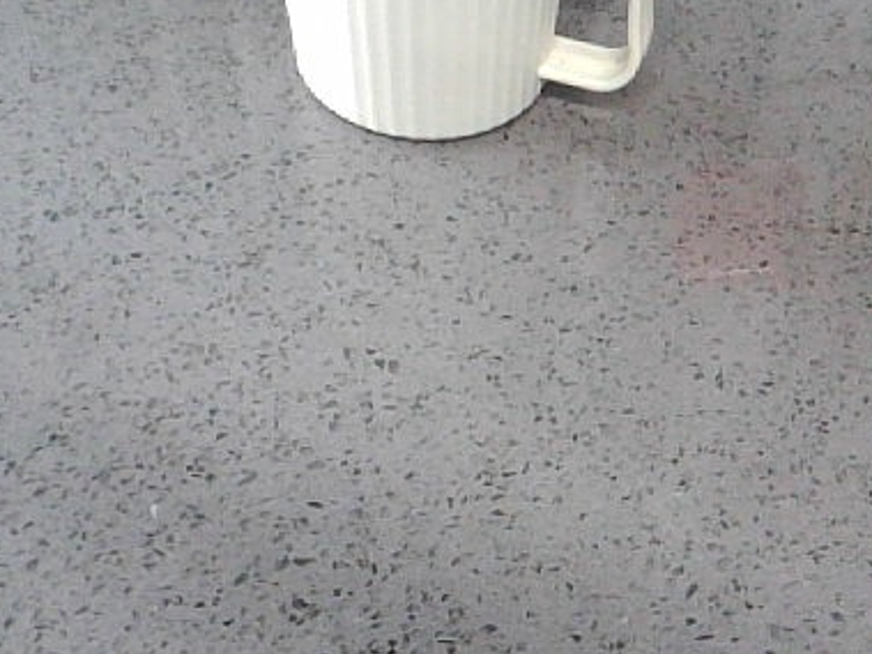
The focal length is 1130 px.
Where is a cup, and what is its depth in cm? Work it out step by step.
Pixel: (431, 51)
Edge pixels: (295, 50), (645, 50)
Span in the image = 645 - 295 = 350 px
Physical span ≈ 9.8 cm
Distance = focal length · physical span / span in the image = 1130 · 9.8 / 350 = 31.6 cm
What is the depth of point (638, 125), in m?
0.336
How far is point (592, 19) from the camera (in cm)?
36.4
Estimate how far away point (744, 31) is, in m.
0.368
